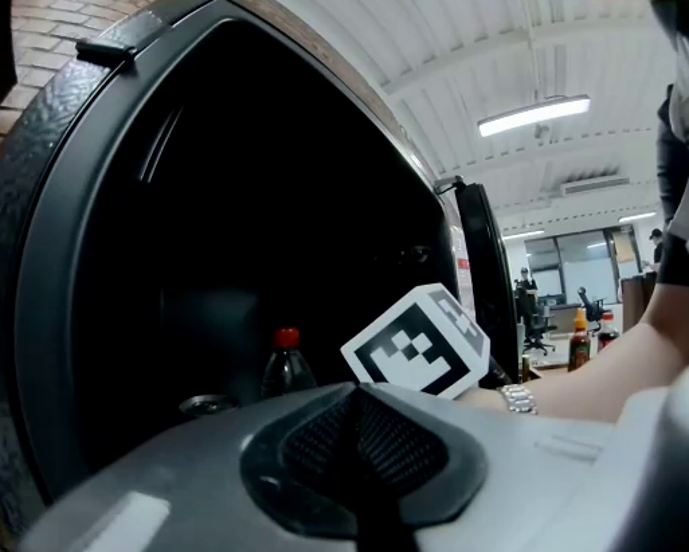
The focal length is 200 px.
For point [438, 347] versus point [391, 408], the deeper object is point [438, 347].
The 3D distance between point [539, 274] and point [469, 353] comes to 198 in.
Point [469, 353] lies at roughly 4 in from the camera.
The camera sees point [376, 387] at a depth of 3 in.
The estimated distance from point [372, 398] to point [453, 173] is 135 in.
